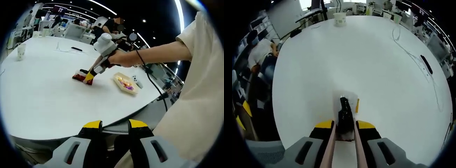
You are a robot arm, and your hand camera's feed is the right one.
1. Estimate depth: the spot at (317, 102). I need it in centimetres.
Its depth is about 15.6 cm.
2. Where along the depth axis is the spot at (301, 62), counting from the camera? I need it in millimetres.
Roughly 211 mm.
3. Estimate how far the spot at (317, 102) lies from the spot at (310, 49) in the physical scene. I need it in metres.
I get 0.205 m.
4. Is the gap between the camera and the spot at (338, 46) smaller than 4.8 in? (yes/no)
No
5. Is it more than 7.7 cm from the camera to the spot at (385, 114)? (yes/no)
Yes
